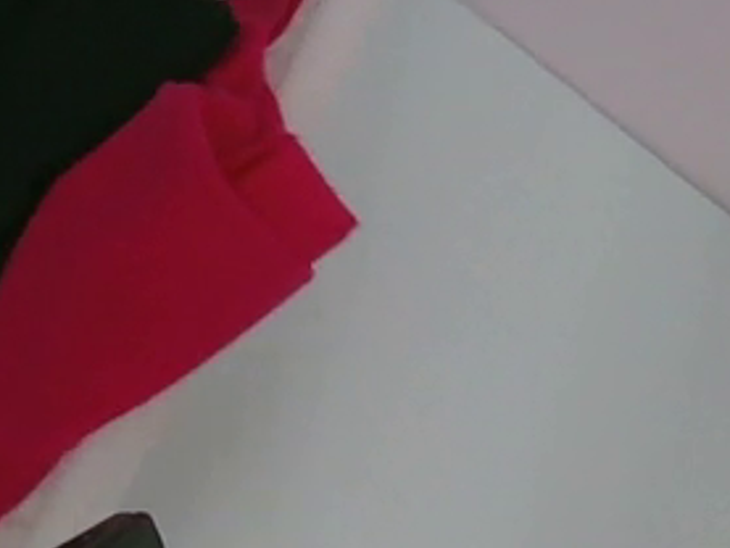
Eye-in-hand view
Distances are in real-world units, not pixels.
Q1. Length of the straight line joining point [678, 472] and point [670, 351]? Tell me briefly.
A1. They're about 0.057 m apart.

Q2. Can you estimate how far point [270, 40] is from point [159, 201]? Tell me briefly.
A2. Approximately 0.087 m.

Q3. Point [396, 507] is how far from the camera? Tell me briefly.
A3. 0.400 m, roughly.

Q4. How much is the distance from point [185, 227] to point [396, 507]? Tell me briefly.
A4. About 0.187 m apart.

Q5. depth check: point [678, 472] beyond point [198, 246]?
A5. yes

